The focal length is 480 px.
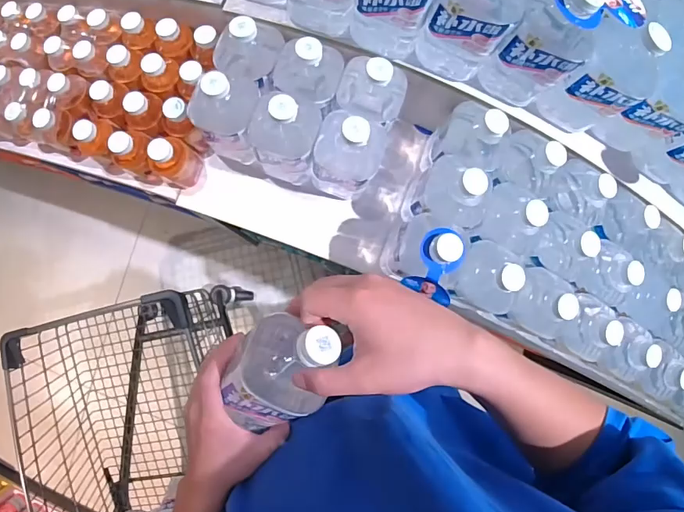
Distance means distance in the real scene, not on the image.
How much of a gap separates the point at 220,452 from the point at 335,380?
17.6cm

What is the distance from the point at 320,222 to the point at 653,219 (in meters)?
0.479

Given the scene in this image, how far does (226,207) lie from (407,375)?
47.3cm

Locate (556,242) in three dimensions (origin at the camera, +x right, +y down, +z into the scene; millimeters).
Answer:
(284, -28, 592)

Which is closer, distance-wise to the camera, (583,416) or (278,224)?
(583,416)

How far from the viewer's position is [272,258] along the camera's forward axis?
1489 mm

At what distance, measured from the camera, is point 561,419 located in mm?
325

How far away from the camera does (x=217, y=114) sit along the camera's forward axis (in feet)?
1.788

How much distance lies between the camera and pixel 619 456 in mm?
310

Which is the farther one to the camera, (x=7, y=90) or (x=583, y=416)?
(x=7, y=90)

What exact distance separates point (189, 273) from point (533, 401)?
1.315 m

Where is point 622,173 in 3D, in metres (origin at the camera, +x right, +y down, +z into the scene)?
(0.391, -0.130, 0.579)

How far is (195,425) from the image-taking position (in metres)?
0.422

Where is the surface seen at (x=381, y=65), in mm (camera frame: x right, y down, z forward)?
(51, -213, 508)

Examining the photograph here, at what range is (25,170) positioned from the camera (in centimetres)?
143.3

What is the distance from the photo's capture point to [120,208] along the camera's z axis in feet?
4.681

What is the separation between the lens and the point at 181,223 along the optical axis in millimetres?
1439

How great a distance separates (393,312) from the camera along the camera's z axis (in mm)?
331

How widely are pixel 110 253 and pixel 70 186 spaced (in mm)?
281

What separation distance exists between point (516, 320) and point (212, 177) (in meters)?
0.477
